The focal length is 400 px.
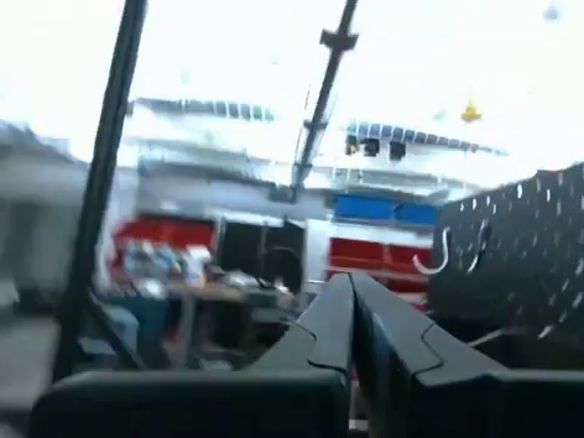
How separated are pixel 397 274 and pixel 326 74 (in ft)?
6.503

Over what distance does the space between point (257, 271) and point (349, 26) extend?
2.293 m

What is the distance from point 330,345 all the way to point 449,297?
49.7 cm

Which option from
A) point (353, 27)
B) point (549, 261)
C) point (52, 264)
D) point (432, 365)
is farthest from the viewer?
point (52, 264)

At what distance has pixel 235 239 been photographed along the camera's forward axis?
3.771 m

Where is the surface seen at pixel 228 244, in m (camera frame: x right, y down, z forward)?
(-0.587, 0.237, 3.770)

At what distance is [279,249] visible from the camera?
370.9cm

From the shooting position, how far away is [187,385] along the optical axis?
35 mm

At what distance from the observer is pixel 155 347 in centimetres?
270.1

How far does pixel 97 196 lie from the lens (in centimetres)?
74.9

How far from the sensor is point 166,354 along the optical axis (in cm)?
267.0

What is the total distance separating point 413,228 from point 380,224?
31.5 cm

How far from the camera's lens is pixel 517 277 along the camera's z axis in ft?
1.250

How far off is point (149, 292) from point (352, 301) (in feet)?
9.764

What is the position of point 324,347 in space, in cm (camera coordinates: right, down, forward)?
(0.5, 2.1, 6.5)

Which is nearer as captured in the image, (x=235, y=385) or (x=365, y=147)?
(x=235, y=385)

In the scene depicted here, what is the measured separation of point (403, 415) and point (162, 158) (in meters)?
4.913

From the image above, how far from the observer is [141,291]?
285.1 centimetres

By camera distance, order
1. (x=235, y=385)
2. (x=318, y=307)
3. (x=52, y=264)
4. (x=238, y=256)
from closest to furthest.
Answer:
(x=235, y=385), (x=318, y=307), (x=238, y=256), (x=52, y=264)

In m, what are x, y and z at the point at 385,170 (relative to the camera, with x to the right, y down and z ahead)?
(1.049, -0.545, 4.434)

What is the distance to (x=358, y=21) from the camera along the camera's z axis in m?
1.961

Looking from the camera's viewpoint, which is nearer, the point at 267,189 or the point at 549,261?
the point at 549,261
